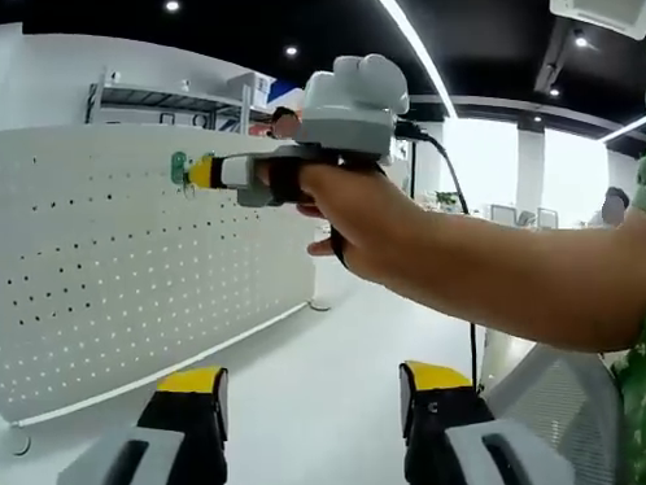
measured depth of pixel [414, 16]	218 cm
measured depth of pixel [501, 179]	457 cm
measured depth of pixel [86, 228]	23 cm
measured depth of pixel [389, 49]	307 cm
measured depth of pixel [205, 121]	276 cm
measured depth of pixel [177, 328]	37 cm
